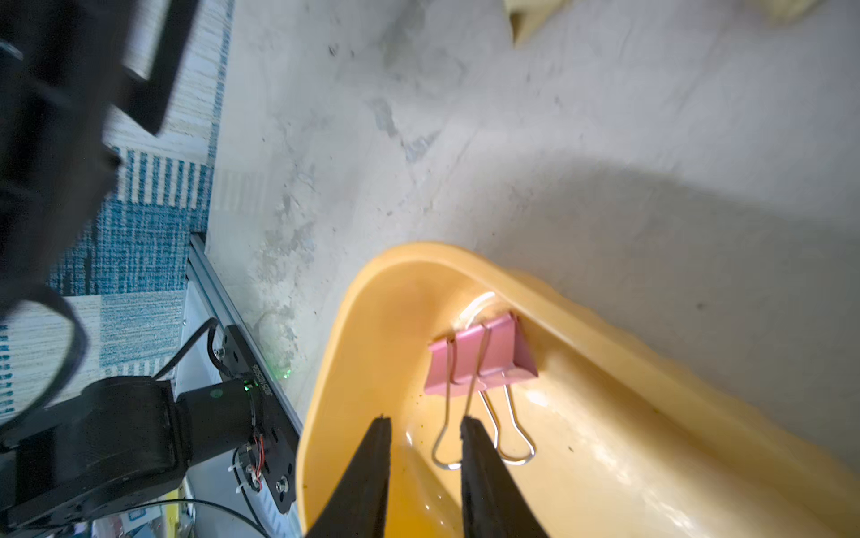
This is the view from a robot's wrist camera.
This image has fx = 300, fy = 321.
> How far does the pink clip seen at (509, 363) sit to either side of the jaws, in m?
It comes to 0.033 m to the right.
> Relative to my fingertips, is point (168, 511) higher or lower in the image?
Point (168, 511) is lower in the image.
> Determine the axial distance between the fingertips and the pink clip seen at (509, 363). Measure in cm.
Looks like 3.1 cm.
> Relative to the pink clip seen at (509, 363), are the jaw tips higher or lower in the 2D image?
In the 2D image, the jaw tips appear lower than the pink clip seen at (509, 363).
